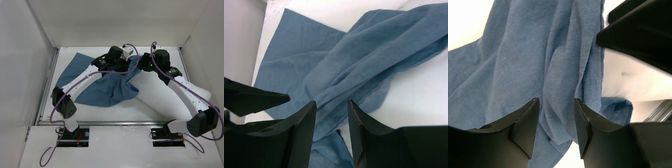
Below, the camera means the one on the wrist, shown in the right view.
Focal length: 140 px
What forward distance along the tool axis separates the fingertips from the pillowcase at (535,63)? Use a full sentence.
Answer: To be level with the pillowcase at (535,63), the gripper must still advance 7.4 cm.
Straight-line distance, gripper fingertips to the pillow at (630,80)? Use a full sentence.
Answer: Distance from the claw tips to the pillow at (630,80) is estimated at 14.2 cm.
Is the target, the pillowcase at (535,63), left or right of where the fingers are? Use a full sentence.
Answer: To reach the pillowcase at (535,63), the hand has to go left.
